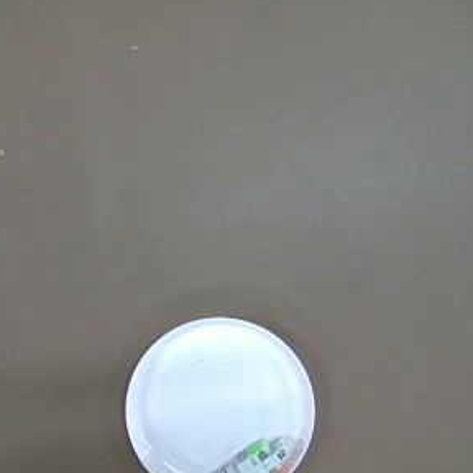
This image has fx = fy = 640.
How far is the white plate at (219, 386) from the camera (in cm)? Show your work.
True span ~ 18.4 cm
Edge pixels: (127, 411), (314, 411)
Span in the image = 314 - 127 = 187 px
Depth = focal length * true span / span in the image = 640 * 18.4 / 187 = 63.0 cm
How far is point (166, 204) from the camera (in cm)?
63.1
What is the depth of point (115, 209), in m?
0.63
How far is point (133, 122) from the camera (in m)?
0.63
